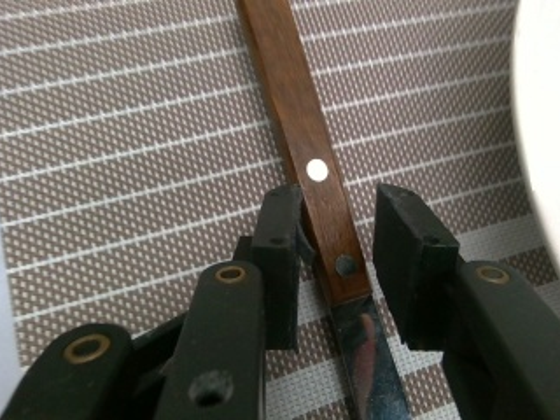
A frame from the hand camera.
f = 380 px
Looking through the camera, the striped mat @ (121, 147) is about 11.5 centimetres away.
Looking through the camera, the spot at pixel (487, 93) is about 12.9 centimetres away.
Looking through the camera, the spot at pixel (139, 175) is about 11.4 centimetres away.
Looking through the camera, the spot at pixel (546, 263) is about 11.7 centimetres away.
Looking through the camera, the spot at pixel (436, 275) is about 7.4 centimetres away.
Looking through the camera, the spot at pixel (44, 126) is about 11.5 centimetres away.
